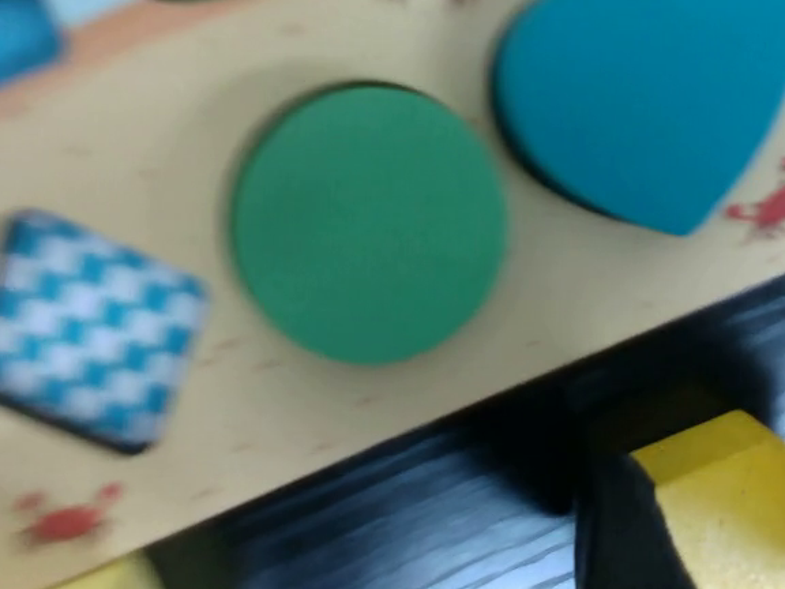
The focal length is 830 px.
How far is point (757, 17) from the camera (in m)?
0.100
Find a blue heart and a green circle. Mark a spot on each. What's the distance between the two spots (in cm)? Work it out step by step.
Blue heart: at (641, 96), depth ≈ 10.1 cm
Green circle: at (368, 224), depth ≈ 9.9 cm
Difference across the image ≈ 3.6 cm
Depth difference = 10.1 − 9.9 = 0.2 cm
Total distance = √(difference across the image² + depth difference²) = √(3.6² + 0.2²) = 3.6 cm
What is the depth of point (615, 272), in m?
0.113
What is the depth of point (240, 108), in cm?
10.1
